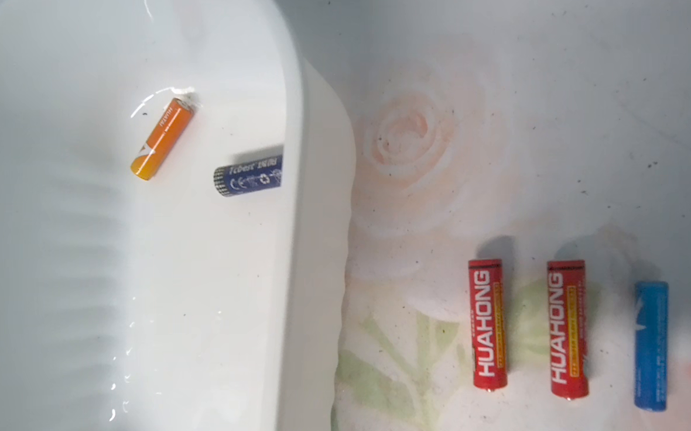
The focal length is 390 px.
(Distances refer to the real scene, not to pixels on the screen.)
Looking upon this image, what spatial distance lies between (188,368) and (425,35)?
19.3cm

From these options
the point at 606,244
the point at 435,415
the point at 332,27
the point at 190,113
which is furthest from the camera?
the point at 190,113

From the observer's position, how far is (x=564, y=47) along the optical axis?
14.9cm

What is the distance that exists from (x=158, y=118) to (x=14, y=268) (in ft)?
0.307

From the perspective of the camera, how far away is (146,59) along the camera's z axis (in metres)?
0.213

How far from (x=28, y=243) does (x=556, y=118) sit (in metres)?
0.243

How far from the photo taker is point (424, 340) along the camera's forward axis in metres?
0.165

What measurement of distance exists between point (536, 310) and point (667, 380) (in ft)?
0.169

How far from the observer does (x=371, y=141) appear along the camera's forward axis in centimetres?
18.1

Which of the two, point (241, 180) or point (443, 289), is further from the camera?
point (241, 180)

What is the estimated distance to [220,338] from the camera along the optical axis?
20.8 cm

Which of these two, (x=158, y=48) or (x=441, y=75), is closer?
(x=441, y=75)

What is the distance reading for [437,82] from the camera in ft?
0.557

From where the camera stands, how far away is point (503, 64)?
0.159 meters

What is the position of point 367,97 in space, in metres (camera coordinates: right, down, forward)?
(0.011, -0.048, 0.183)

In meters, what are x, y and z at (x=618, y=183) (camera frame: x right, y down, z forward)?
(0.103, -0.011, 0.137)

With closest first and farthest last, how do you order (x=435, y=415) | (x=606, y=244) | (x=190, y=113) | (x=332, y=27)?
(x=606, y=244)
(x=435, y=415)
(x=332, y=27)
(x=190, y=113)

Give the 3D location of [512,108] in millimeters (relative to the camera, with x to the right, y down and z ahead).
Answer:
(68, -40, 156)

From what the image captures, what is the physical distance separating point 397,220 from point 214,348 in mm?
116

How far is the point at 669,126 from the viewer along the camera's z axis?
13.2 centimetres

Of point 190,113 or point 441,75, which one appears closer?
point 441,75

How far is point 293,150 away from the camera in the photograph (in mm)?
122

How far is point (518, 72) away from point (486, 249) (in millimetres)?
67
